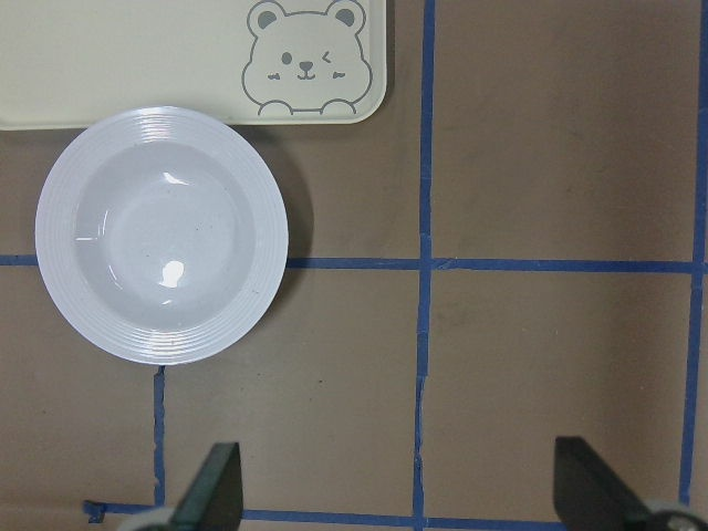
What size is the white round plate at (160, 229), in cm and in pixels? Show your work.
Real span ≈ 22.1 cm
Edges: (161, 107), (161, 363)
Span in pixels = 363 − 107 = 256 px
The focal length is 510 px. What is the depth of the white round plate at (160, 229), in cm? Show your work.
Distance from the camera = focal length × real span ÷ span in pixels = 510 × 22.1 ÷ 256 = 44.0 cm
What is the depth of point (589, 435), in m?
0.462
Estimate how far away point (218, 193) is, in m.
0.458
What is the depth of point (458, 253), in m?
0.459
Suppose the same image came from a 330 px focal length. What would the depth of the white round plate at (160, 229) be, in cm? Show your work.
Distance from the camera = focal length × real span ÷ span in pixels = 330 × 22.1 ÷ 256 = 28.5 cm
